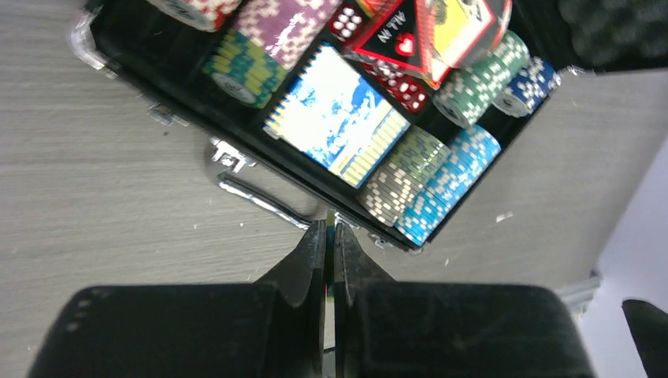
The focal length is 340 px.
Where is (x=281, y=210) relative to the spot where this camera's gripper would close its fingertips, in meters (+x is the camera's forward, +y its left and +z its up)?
(0.121, 0.039, 0.002)

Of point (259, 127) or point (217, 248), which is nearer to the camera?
point (259, 127)

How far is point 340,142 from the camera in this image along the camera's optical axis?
24.2 centimetres

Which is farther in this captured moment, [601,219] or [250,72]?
[601,219]

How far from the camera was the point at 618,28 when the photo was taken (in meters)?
0.245

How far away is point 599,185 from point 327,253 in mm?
521

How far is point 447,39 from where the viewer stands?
0.237 meters

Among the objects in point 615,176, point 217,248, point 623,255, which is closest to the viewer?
point 217,248

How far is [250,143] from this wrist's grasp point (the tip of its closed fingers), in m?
0.090

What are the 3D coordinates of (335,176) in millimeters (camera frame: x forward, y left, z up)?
(255, -1, 10)

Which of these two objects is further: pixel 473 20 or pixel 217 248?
pixel 217 248

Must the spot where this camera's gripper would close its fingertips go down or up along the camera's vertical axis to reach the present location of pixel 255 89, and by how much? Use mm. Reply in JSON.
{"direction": "up", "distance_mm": 74}

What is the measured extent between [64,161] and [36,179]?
1.9 centimetres

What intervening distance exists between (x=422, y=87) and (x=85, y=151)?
229 millimetres

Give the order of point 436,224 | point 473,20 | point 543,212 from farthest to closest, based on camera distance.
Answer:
point 543,212
point 436,224
point 473,20

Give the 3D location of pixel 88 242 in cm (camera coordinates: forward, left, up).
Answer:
(23.1, 16.8, -3.6)

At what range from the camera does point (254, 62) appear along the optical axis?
0.179 m

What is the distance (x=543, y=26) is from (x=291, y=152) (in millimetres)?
213

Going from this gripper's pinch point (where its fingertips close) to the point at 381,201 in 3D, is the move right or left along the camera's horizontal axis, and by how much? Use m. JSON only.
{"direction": "right", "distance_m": 0.040}

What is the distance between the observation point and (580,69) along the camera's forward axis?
287 mm

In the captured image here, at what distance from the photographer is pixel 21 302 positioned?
0.230 metres

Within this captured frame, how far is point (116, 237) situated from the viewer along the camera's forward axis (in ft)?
0.778

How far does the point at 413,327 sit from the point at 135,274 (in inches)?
10.90

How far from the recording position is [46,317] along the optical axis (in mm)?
242

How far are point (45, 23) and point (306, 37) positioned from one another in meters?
0.135

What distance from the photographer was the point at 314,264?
0.318ft

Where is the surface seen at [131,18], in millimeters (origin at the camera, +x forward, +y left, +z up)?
(174, 105, 89)
